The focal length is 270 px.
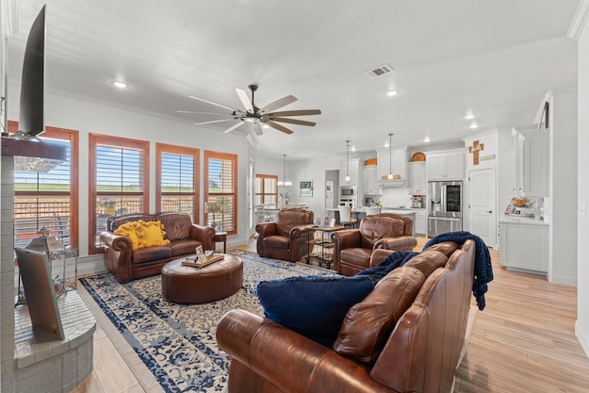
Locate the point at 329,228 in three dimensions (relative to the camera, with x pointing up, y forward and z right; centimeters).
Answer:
(-60, 506, 65)

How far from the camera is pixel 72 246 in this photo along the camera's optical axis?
4.09 meters

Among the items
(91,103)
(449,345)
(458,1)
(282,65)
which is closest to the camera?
(449,345)

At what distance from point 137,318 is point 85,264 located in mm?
2262

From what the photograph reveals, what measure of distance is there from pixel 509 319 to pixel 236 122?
530 cm

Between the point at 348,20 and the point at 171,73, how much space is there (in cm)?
226

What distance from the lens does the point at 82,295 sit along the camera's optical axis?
132 inches

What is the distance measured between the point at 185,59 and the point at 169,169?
9.00ft

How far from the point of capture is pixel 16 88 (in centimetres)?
366

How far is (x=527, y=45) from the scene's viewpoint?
2.75 metres

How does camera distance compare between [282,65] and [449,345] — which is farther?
[282,65]

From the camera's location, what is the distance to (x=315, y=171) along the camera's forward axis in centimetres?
1131

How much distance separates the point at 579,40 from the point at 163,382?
4551 mm

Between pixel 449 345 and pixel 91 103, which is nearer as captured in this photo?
pixel 449 345

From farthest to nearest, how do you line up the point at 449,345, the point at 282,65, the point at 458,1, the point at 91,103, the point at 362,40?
the point at 91,103, the point at 282,65, the point at 362,40, the point at 458,1, the point at 449,345

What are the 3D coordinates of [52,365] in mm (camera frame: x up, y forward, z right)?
(-1070, 1710, -1538)

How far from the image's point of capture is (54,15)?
229 centimetres

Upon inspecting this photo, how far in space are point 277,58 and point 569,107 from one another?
4.13 m

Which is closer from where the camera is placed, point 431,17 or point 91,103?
point 431,17

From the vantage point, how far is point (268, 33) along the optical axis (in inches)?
99.0

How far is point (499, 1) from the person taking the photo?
6.92ft

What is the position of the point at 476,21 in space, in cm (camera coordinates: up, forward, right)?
(153, 234, 159)

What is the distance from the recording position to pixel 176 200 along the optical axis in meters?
5.35
